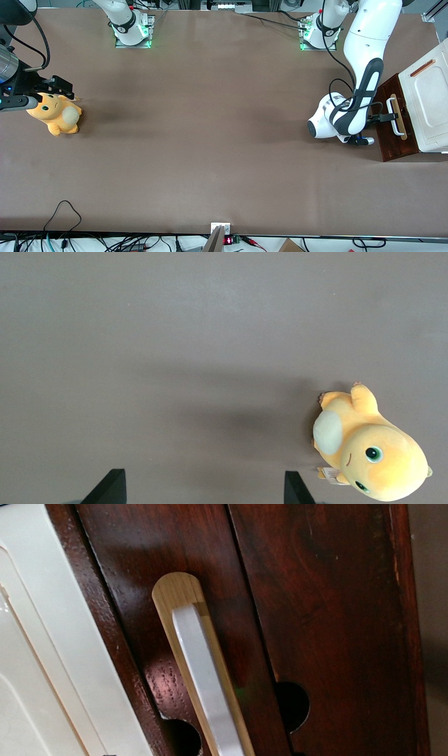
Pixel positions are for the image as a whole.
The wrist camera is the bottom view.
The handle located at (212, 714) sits 7 inches from the camera.
